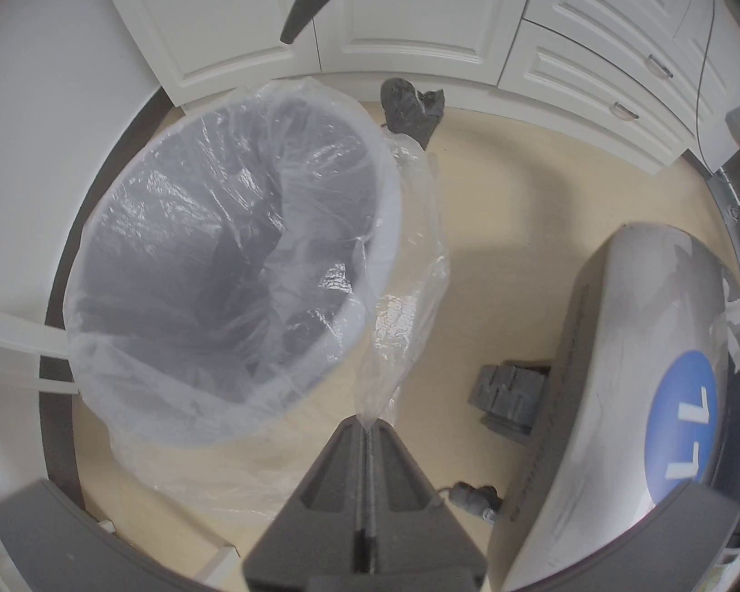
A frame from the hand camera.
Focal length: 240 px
Check if the surface at column 470, row 240 is closer to camera than the surface at column 438, row 395.
[1] No [2] Yes
-> 1
Depth of the surface at column 458, row 166 from the viewer?
[1] 1.533 meters [2] 0.800 meters [3] 2.939 meters [4] 0.417 meters
-> 4
Say whether the surface at column 479, row 104 is located less than 0.88 meters from the camera that shot this.
[1] No [2] Yes
-> 2
I'd like the distance from the camera to the surface at column 513, row 408.
[1] 0.039 meters [2] 0.085 meters [3] 0.018 meters [4] 0.185 meters
-> 4
What's the distance to the surface at column 561, row 283 from the camera position?
[1] 0.224 meters [2] 0.543 meters [3] 0.349 meters
-> 3
Depth of the surface at column 444, row 197 from the viewer?
[1] 0.594 meters [2] 0.391 meters
-> 2
